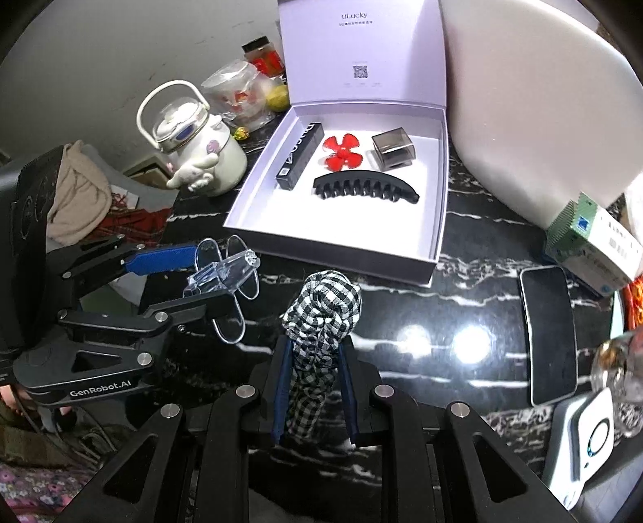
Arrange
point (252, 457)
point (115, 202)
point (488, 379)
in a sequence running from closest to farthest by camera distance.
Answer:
point (488, 379)
point (252, 457)
point (115, 202)

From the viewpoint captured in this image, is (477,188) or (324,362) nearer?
(324,362)

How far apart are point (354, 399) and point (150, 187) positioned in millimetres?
1068

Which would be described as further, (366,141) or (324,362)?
(366,141)

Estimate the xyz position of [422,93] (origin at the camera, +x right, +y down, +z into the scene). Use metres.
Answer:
(0.130, -0.217, 0.253)

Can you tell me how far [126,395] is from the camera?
0.248 ft

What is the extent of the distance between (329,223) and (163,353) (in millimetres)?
233

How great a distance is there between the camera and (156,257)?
0.501ft

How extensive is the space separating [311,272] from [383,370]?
0.129m

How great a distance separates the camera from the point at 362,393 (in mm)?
73

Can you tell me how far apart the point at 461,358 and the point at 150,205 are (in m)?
1.043

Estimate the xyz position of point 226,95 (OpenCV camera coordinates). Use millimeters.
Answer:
(-162, -292, 348)

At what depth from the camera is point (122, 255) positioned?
136 millimetres

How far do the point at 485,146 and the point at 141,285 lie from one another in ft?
3.255

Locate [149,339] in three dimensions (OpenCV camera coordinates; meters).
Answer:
(-0.083, 0.036, 0.096)

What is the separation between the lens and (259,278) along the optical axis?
0.294 m

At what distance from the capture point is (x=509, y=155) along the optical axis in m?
0.198

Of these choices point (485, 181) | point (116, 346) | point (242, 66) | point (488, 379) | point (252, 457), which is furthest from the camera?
point (242, 66)

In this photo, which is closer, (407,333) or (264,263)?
(407,333)

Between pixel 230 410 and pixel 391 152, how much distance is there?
0.299 meters

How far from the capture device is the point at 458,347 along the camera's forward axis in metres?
0.205

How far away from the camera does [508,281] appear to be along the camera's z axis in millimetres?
213

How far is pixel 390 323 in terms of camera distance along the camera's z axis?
9.24 inches
